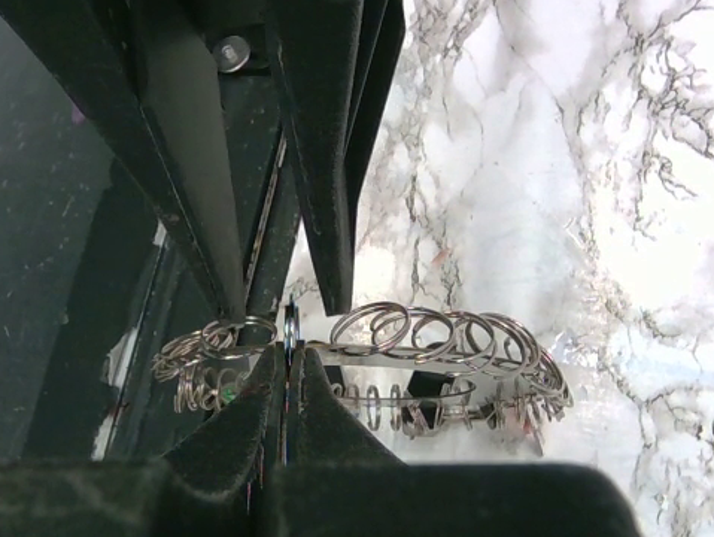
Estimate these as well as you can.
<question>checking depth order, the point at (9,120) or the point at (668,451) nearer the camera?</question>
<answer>It looks like the point at (668,451) is nearer.</answer>
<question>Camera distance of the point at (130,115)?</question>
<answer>108mm, roughly.</answer>
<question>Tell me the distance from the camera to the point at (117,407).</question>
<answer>About 358mm.</answer>
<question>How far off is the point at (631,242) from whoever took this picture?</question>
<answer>About 321mm.</answer>
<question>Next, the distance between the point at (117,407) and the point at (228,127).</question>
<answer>Roughly 202mm in a straight line.</answer>
